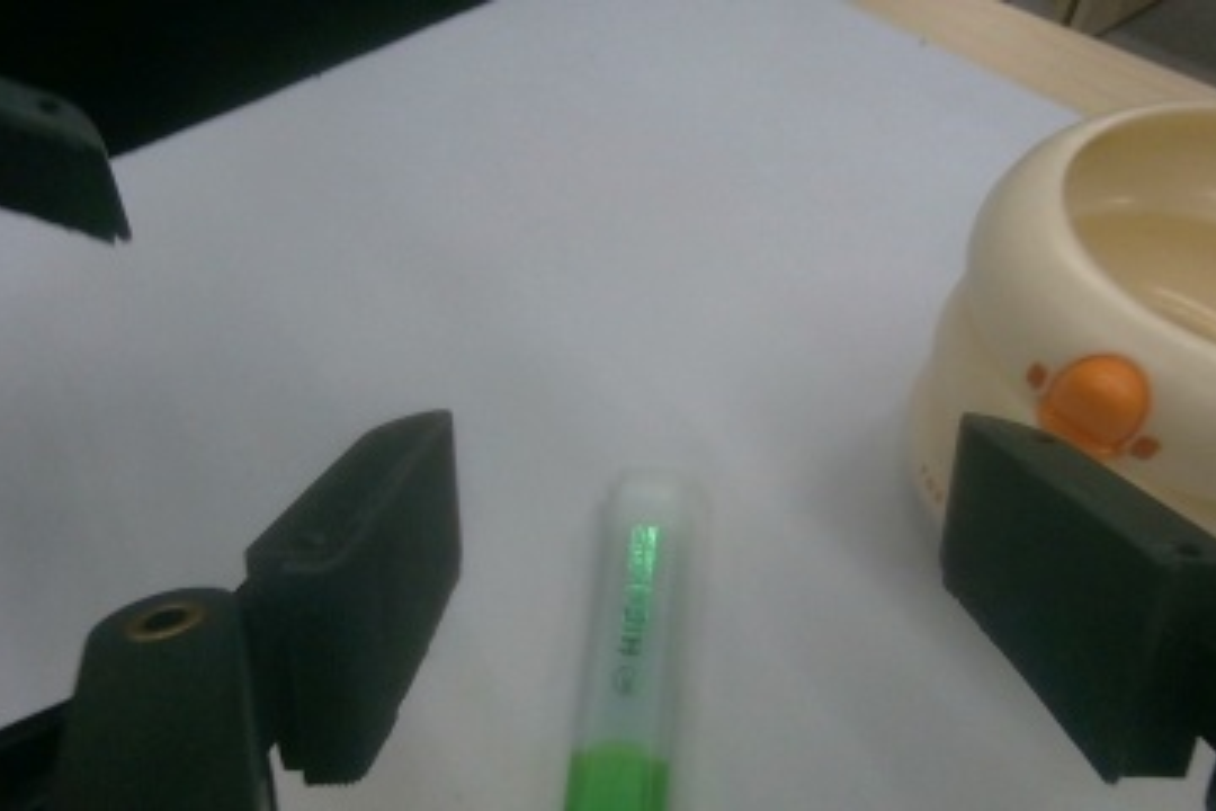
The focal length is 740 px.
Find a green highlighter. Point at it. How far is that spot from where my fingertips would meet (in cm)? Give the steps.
Where the fingertips would meet: at (691, 448), depth ≈ 11.2 cm
Green highlighter: at (623, 667), depth ≈ 18.7 cm
Forward = object depth - fingertip depth = 18.7 - 11.2 = 7.5 cm
Right of the fingertips ≈ -1.1 cm
Down from the fingertips ≈ 6.0 cm
Distance = sqrt(forward^2 + right^2 + down^2) = sqrt(7.5^2 + (-1.1)^2 + 6.0^2) = 9.7 cm
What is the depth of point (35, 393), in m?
0.272
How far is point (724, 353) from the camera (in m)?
0.262
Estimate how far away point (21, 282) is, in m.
0.309
